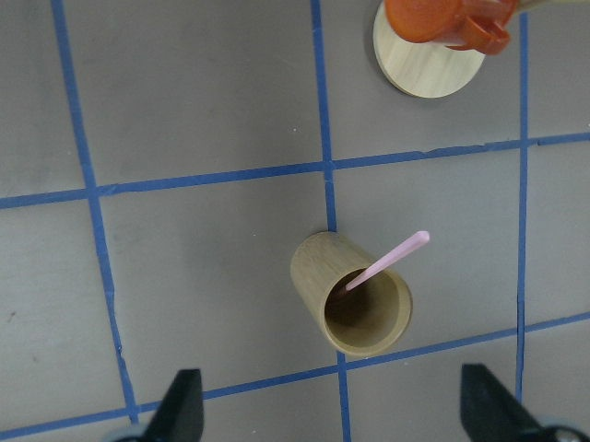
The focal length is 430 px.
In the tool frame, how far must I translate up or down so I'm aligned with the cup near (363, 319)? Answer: down: 66 millimeters
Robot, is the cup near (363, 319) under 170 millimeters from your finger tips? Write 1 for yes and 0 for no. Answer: 0
